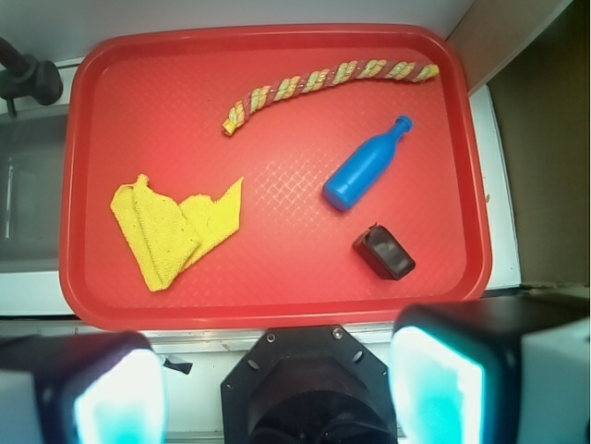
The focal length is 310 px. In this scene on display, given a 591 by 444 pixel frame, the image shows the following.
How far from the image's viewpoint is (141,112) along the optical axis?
1.020 feet

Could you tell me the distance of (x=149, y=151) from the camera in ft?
1.00

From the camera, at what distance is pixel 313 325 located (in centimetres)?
27.1

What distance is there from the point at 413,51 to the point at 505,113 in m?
0.12

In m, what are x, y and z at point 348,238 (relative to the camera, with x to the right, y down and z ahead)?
(0.066, 0.011, 0.293)

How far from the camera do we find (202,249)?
286 mm

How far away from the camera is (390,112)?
1.023 ft

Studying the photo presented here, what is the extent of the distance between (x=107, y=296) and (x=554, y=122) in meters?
0.45

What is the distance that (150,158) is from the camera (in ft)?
0.99

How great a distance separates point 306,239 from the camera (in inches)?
11.53

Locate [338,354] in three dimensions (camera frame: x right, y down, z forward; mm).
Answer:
(49, 108, 256)

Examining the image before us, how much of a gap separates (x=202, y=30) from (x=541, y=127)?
1.174 ft

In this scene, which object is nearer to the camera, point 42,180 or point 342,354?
point 342,354

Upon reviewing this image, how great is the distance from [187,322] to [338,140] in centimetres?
22.7

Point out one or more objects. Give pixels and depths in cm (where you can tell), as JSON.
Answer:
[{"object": "small black box", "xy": [385, 252], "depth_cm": 25.9}, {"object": "blue bottle", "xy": [365, 166], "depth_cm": 27.6}, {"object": "multicolored rope", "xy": [323, 85]}, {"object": "folded yellow cloth", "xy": [176, 227], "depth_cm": 28.4}, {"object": "red tray", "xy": [278, 310], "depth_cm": 27.8}]

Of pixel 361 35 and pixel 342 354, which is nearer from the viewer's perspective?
pixel 342 354

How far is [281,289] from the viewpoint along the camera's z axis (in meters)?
0.29
